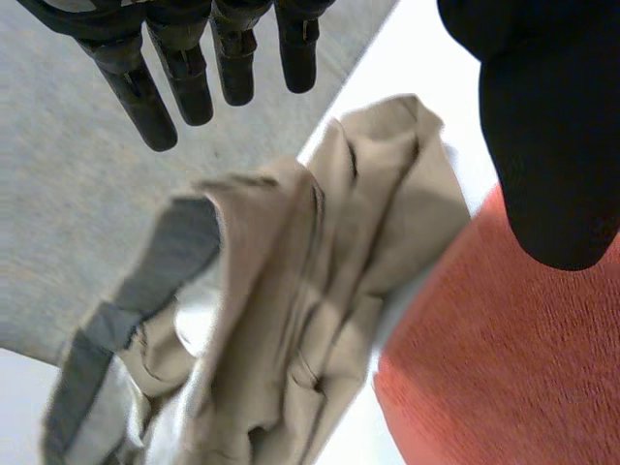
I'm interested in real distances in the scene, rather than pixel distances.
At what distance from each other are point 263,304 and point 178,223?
63 millimetres

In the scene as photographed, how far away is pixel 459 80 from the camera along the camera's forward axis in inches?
11.65

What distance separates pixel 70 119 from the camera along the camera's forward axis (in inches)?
18.21

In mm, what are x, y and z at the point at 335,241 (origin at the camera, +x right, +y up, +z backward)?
(15, -4, -226)

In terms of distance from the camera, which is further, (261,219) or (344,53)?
(344,53)

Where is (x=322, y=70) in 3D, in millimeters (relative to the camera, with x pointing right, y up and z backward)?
(16, 244, -558)

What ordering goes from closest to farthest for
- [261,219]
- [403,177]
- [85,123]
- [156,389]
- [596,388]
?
[596,388], [261,219], [403,177], [156,389], [85,123]

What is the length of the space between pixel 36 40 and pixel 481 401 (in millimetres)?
560

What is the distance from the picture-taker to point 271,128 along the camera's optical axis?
1.805 feet

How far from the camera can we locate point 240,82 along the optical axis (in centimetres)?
15.1

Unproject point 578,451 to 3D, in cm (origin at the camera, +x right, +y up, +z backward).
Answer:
(8.8, -7.1, -12.5)

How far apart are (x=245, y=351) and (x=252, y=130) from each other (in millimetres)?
403

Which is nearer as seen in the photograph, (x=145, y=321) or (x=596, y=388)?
(x=596, y=388)

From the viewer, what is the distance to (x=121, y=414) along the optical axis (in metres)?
0.343

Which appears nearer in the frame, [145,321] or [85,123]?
[145,321]

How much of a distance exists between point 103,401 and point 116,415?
0.018 meters

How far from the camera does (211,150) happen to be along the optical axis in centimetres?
52.8

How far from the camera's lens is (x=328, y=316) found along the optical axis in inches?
8.47

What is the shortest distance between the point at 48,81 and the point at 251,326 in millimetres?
435

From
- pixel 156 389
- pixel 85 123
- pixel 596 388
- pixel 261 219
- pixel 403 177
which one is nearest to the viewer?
pixel 596 388

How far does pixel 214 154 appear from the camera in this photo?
0.531 m

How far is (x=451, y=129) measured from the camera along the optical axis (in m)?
0.269

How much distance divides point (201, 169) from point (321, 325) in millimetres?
380
